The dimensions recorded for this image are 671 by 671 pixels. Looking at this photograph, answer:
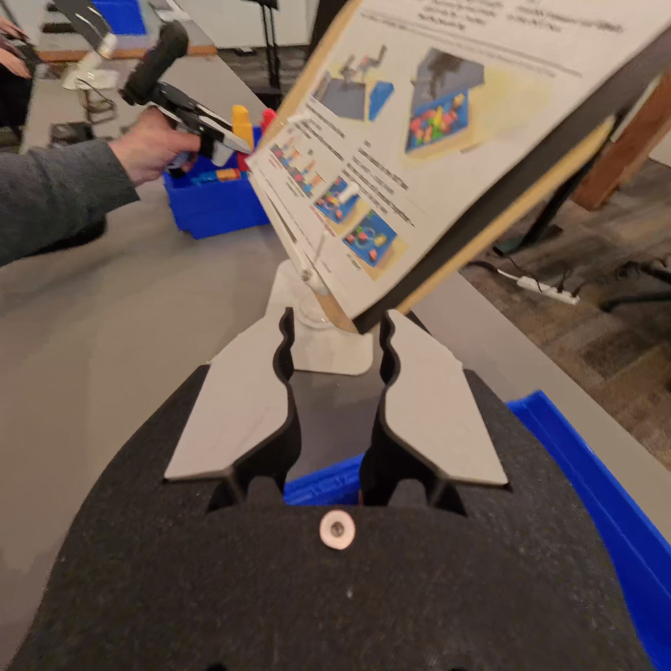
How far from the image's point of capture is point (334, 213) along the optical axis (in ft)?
0.870

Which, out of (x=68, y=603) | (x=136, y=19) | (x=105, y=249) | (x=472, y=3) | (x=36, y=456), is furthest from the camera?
(x=136, y=19)

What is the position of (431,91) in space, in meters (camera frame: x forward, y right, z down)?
(0.223, 0.076, -0.193)

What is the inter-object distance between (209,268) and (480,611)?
0.544 m

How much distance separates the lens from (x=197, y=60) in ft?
4.459

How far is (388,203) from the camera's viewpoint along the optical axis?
0.754ft

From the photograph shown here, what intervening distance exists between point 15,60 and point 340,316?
187.3 centimetres

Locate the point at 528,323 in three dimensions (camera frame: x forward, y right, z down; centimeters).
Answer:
(141.2, 97.0, -5.9)

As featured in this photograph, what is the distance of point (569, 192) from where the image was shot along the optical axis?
4.951 ft

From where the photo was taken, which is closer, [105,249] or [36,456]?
[36,456]

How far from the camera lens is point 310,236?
269mm

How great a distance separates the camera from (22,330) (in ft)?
1.334

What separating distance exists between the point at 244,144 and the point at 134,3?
66.17 inches

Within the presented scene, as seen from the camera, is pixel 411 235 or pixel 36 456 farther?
pixel 36 456

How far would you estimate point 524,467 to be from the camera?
0.208ft

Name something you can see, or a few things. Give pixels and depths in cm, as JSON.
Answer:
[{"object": "printed sheet", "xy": [417, 145], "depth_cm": 22.2}, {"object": "tilted instruction board", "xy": [435, 163], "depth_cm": 20.8}]

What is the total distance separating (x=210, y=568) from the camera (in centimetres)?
4.4

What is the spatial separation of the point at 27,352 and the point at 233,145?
0.440m
